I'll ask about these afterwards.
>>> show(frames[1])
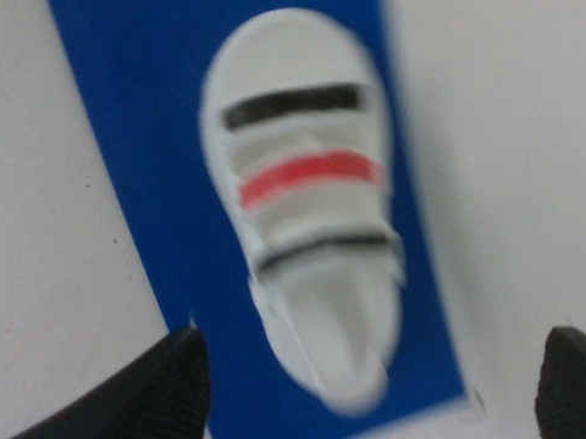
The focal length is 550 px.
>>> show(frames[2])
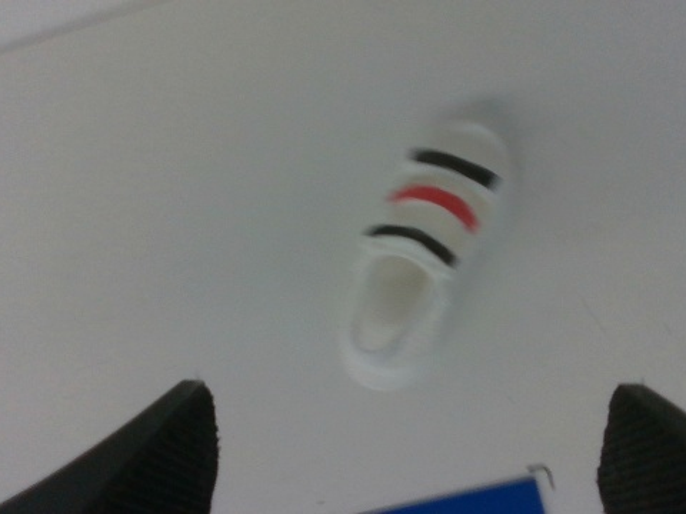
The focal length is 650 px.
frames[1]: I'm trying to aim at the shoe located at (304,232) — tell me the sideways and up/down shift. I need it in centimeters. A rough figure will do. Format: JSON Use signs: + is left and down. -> {"left_cm": 2, "down_cm": -1}
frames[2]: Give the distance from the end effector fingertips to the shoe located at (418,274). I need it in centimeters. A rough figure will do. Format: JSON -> {"answer_cm": 18}
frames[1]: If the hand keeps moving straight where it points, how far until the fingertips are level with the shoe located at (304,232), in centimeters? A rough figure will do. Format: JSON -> {"answer_cm": 6}
